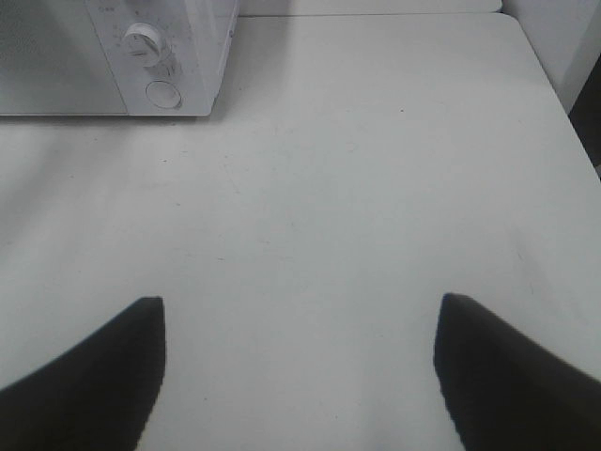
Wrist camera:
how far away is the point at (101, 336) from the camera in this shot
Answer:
around 9.4 centimetres
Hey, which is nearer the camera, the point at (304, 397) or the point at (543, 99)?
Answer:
the point at (304, 397)
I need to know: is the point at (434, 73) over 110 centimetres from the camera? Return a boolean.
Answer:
false
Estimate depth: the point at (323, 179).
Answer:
around 47.7 centimetres
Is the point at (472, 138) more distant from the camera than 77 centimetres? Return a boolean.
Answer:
false
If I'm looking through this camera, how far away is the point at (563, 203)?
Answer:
around 44.8 centimetres
